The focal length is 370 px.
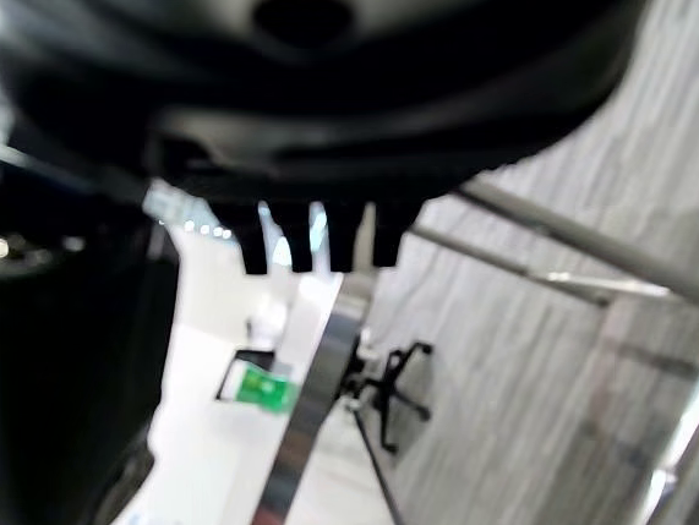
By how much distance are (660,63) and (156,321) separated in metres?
1.506

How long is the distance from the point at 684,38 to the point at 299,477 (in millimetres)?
1479

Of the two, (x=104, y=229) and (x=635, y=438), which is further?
(x=635, y=438)

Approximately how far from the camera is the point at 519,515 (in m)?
1.035

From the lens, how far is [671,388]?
32.65 inches

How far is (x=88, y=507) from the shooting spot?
7.0 cm

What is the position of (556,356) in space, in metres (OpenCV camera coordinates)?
(0.595, 0.273, 1.077)

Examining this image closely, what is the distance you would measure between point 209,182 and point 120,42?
2.8 cm

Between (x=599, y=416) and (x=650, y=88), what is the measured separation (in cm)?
93.5

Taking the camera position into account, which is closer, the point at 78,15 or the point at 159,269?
the point at 78,15

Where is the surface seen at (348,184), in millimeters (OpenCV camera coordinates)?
(0, -16, 74)

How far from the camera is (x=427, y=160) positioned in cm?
6.5

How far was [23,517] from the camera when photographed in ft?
0.204

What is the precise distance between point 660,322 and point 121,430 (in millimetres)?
1134

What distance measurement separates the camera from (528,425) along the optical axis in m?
1.091

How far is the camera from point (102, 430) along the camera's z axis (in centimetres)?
6.8

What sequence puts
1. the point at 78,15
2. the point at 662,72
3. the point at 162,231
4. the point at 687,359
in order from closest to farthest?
the point at 78,15 → the point at 162,231 → the point at 687,359 → the point at 662,72

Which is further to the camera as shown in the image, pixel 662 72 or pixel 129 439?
pixel 662 72

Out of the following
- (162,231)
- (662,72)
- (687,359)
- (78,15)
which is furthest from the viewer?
(662,72)

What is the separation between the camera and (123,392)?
0.224ft

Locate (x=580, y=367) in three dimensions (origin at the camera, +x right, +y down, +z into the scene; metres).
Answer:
(0.626, 0.287, 1.015)

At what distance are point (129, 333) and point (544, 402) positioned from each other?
123.6 cm

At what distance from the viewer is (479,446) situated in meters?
1.208
